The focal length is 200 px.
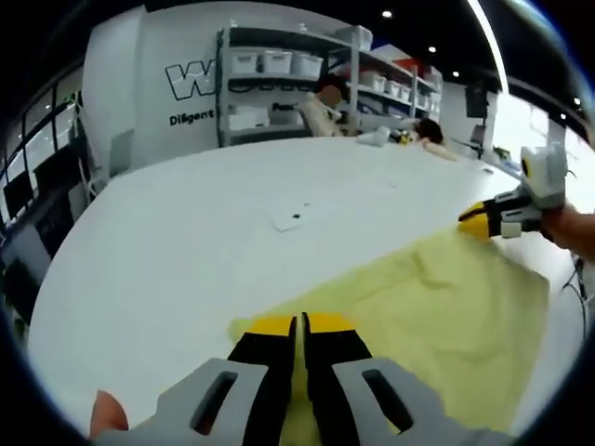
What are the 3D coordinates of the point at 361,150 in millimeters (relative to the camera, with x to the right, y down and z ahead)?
(213, -260, 659)

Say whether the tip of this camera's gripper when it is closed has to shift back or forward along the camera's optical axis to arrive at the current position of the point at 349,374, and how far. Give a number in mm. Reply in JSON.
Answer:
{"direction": "back", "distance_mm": 75}

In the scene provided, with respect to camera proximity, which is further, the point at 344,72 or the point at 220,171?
the point at 344,72

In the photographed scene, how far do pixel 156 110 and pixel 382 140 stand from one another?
2.258 metres

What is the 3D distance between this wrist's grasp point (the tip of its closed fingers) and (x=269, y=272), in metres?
0.058

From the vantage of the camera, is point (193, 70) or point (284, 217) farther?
point (193, 70)

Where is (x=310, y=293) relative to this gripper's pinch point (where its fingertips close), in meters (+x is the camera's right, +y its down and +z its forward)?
(0.010, 0.006, 0.025)

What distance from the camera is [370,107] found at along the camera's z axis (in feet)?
9.541

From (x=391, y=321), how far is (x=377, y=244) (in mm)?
105

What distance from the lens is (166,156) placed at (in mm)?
1788

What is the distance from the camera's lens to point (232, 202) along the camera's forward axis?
29.2 centimetres

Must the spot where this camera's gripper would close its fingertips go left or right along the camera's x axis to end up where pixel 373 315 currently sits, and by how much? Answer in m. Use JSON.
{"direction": "right", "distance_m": 0.054}

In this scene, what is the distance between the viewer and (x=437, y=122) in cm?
366.7

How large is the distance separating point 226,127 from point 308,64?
1.073m

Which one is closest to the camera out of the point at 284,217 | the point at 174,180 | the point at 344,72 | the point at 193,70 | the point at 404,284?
the point at 404,284

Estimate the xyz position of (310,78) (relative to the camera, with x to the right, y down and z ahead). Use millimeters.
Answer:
(82, -1467, 1634)

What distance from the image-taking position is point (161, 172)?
46.3cm

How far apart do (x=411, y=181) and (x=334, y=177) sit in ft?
0.617

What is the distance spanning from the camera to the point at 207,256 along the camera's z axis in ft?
0.619

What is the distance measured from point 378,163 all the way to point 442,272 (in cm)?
43.0

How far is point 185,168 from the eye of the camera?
46.9 centimetres

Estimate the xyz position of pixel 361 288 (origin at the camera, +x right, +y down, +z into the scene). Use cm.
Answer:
(4.8, 5.4, 14.9)

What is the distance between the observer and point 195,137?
1889mm

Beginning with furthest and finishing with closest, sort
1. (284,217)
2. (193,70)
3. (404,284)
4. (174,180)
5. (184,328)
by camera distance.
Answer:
(193,70)
(174,180)
(284,217)
(404,284)
(184,328)

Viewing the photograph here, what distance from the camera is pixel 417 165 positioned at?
53.9cm

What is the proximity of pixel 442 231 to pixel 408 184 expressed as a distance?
19.1cm

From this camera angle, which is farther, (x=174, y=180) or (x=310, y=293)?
(x=174, y=180)
